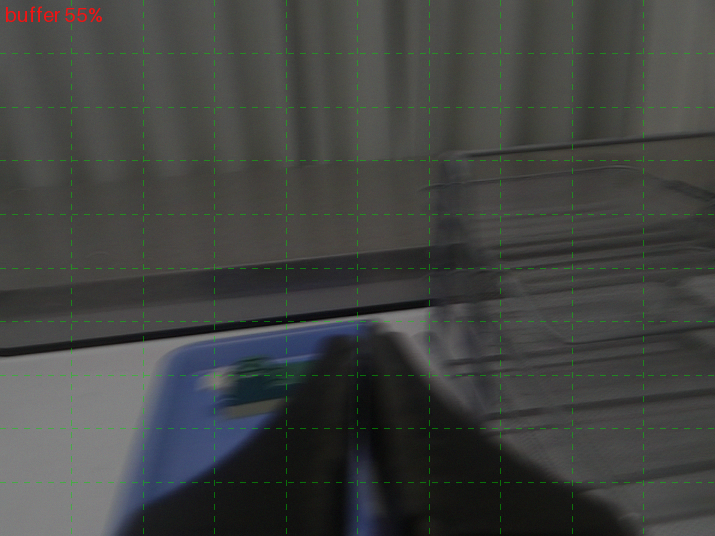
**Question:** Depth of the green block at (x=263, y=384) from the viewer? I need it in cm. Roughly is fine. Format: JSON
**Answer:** {"result_cm": 56}

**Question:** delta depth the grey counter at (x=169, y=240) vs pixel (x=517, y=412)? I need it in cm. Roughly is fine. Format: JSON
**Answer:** {"result_cm": 32}

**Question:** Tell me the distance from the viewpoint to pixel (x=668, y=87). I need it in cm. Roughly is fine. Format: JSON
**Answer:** {"result_cm": 132}

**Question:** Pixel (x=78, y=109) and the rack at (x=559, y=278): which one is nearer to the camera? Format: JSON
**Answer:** {"result": "rack at (x=559, y=278)"}

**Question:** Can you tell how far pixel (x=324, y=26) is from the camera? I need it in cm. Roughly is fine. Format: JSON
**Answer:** {"result_cm": 120}

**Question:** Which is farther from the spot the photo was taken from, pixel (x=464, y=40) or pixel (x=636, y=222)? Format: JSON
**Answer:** {"result": "pixel (x=464, y=40)"}

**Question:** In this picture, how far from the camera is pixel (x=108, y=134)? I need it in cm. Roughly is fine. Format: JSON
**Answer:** {"result_cm": 121}

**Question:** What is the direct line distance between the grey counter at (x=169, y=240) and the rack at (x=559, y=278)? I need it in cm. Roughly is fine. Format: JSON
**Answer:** {"result_cm": 58}

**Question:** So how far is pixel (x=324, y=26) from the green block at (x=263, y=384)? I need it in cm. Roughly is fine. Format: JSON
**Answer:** {"result_cm": 88}

